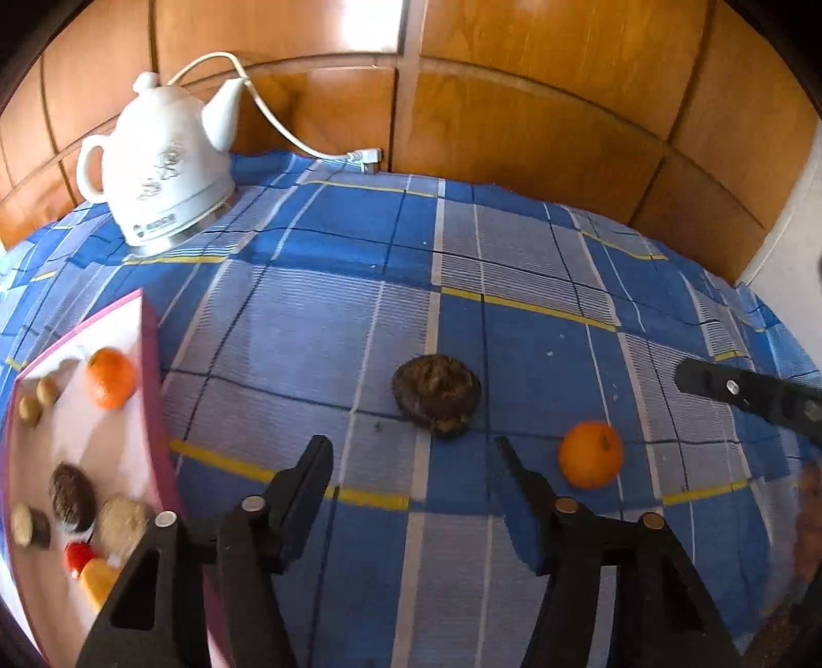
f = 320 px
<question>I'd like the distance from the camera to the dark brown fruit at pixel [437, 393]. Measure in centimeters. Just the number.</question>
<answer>15.9</answer>
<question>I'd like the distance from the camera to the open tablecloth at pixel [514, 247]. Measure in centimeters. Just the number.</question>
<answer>28.5</answer>
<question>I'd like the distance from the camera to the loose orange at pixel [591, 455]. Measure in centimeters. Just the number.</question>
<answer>14.2</answer>
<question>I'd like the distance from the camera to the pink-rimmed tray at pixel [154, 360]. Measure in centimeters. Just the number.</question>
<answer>16.3</answer>
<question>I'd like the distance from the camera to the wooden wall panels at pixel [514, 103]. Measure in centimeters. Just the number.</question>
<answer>28.1</answer>
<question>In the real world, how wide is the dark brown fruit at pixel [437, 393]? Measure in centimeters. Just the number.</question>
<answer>4.8</answer>
